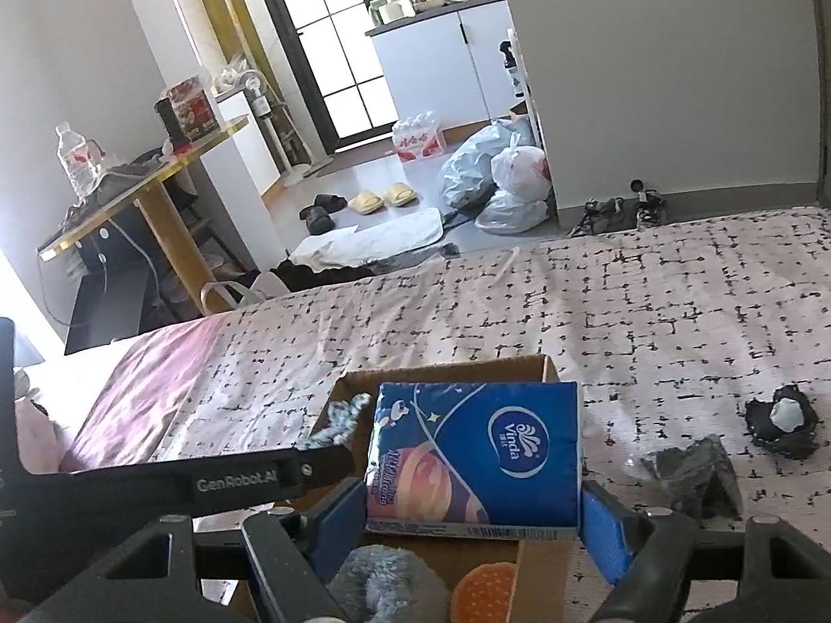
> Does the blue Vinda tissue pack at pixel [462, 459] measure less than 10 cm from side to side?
Yes
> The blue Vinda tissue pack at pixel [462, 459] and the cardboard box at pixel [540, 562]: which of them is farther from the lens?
The cardboard box
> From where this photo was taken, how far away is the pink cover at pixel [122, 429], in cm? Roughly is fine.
Around 59 cm
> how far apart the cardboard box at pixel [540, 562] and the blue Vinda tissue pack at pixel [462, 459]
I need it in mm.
Around 109 mm
